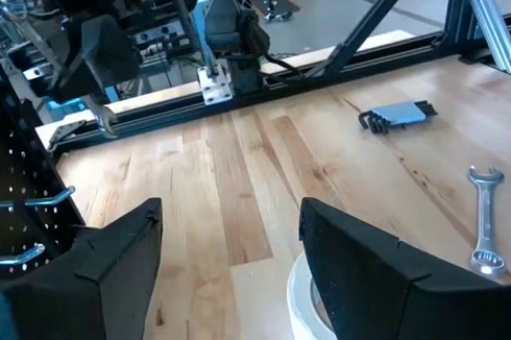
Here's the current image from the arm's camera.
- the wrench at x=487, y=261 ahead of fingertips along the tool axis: 128 mm
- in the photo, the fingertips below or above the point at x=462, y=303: above
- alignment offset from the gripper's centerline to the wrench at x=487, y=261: 216 mm to the right, then 117 mm down
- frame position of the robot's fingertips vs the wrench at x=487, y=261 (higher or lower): higher
